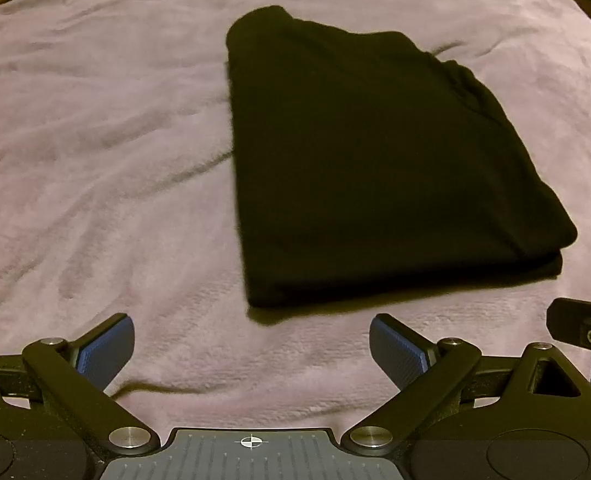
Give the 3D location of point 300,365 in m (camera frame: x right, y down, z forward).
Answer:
(0.003, 0.066, 0.210)

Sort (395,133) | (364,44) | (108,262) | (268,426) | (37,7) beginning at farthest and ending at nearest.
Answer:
(37,7), (364,44), (395,133), (108,262), (268,426)

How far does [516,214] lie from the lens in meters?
0.237

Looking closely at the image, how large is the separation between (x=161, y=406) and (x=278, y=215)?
12.4 cm

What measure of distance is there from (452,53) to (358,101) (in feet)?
0.676

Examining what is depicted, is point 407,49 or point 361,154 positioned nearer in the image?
point 361,154

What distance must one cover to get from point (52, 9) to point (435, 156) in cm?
51.0

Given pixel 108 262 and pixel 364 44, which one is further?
pixel 364 44

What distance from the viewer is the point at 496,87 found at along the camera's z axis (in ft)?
1.226

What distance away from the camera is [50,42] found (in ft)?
1.198

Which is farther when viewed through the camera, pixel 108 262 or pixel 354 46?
pixel 354 46

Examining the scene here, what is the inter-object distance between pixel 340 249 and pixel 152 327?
11.1 cm

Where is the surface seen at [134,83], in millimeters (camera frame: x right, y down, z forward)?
(-143, -142, 331)

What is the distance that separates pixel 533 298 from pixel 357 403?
141 millimetres

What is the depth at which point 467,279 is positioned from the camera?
0.243 m

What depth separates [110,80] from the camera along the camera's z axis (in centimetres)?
33.4

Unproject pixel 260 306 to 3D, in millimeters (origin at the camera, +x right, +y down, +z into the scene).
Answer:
(-18, 36, 219)

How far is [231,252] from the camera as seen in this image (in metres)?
0.244

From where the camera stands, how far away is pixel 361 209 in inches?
9.24

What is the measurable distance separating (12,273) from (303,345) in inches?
7.49

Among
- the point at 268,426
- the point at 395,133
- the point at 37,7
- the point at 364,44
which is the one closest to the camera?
the point at 268,426

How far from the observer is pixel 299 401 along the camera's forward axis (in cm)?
20.1

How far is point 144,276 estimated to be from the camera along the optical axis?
22.9 cm
